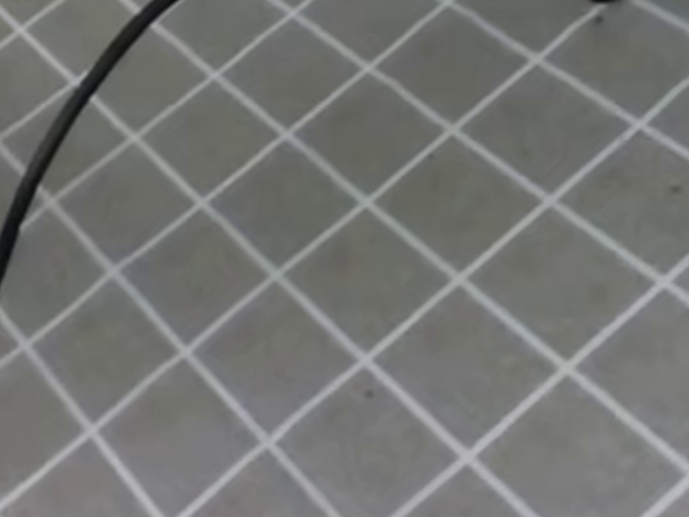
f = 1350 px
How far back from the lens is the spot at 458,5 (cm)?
42.6 cm
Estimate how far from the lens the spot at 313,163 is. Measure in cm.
40.4 cm
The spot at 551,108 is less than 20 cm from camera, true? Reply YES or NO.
NO
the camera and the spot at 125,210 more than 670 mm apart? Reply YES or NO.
NO
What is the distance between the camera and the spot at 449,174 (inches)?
15.3 in
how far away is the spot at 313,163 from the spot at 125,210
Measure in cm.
5.9 cm
